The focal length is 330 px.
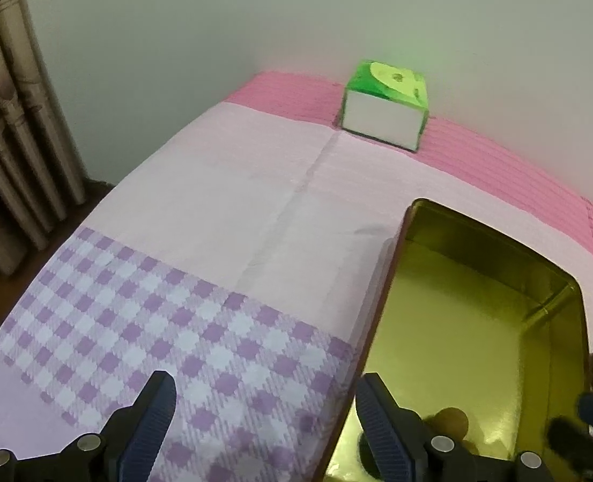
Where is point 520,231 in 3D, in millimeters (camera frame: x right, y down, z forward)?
(246, -20, 302)

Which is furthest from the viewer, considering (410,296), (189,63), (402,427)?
(189,63)

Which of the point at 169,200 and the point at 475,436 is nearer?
the point at 475,436

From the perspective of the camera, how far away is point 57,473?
0.151 feet

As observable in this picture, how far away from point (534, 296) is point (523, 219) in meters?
0.118

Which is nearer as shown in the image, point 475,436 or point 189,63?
point 475,436

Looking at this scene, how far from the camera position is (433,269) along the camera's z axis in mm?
251

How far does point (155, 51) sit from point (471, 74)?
0.540m

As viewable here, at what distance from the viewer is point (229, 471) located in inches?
5.74

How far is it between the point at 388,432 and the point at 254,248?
0.605ft

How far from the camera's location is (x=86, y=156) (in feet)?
2.782

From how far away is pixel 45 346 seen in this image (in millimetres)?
177

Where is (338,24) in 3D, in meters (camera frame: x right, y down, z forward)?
(0.066, -0.312, 0.396)

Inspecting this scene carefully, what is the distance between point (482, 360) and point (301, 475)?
0.497 ft

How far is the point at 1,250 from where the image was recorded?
66.8 cm

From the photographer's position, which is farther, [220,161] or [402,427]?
[220,161]

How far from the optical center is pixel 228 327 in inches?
7.97

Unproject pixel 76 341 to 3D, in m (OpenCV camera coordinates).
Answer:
(-0.152, 0.066, 0.183)

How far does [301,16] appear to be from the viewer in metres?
0.404

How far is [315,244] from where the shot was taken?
0.833 feet

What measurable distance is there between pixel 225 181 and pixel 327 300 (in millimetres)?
148

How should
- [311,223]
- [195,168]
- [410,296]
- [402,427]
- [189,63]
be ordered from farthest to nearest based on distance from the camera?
[189,63]
[195,168]
[311,223]
[410,296]
[402,427]

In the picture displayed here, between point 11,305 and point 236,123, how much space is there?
92.7 cm
